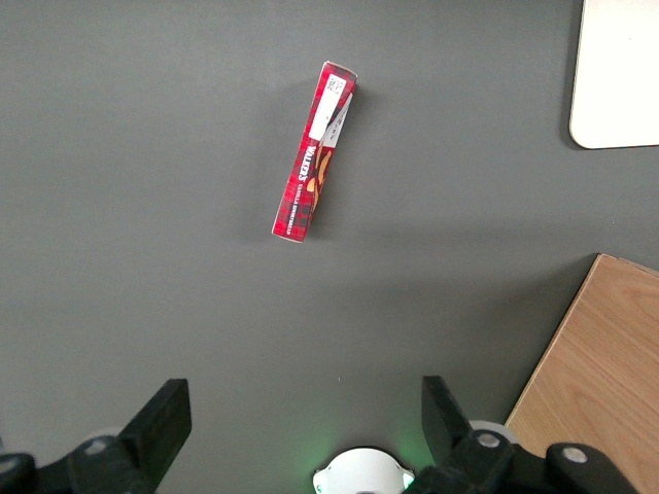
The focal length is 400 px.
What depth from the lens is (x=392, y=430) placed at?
72.0cm

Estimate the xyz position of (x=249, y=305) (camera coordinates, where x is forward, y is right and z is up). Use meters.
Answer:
(0.648, -0.134, -0.086)

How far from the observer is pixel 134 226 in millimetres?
610

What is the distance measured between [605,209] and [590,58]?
21.2 cm

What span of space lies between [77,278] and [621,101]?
0.844 metres

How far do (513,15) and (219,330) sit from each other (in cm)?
62.4

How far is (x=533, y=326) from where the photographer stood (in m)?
0.648

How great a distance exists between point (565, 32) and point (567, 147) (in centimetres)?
14.8

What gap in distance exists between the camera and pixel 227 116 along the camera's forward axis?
0.556m

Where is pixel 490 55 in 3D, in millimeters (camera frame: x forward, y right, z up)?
(525, 209, 261)

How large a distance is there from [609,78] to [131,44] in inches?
25.13

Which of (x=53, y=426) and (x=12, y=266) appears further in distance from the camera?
(x=53, y=426)

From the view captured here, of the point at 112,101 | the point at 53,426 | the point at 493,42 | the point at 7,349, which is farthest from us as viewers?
the point at 53,426

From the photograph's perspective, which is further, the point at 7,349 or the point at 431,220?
the point at 7,349

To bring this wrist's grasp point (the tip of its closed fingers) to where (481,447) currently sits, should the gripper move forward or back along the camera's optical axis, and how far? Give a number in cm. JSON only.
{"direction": "back", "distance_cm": 6.3}

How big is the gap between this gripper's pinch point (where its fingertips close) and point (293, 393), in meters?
0.574

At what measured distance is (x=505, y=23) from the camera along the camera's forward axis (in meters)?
0.513

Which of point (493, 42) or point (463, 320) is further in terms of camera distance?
point (463, 320)

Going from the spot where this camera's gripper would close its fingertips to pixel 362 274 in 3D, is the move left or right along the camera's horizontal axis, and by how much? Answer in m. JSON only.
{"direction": "right", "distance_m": 0.060}

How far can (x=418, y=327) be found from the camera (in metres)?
0.654

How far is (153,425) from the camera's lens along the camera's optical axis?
119 millimetres

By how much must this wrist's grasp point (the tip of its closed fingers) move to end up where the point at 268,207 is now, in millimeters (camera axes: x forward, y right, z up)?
(432, -83, 120)

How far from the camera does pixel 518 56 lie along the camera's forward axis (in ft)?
1.719

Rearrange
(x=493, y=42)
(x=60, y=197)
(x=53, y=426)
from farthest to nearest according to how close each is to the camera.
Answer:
(x=53, y=426) > (x=60, y=197) > (x=493, y=42)

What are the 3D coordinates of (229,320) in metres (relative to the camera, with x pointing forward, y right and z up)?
(0.658, -0.170, -0.112)

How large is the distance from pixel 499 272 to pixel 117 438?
1.979ft

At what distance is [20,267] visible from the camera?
0.636 meters
